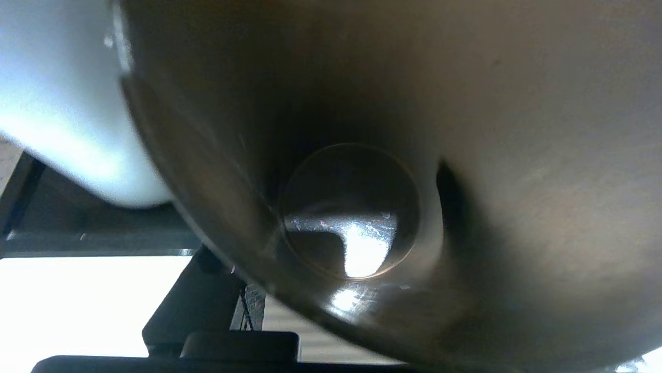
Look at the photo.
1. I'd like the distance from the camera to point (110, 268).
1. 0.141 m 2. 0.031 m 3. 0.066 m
1
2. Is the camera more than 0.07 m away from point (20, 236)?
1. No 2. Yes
2
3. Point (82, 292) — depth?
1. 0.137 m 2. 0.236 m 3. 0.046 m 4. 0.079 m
1
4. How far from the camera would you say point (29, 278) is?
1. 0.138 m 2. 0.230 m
1
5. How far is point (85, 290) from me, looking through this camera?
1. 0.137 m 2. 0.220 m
1
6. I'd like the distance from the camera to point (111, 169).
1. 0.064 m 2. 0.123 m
2
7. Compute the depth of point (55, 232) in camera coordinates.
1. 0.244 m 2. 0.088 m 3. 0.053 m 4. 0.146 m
4
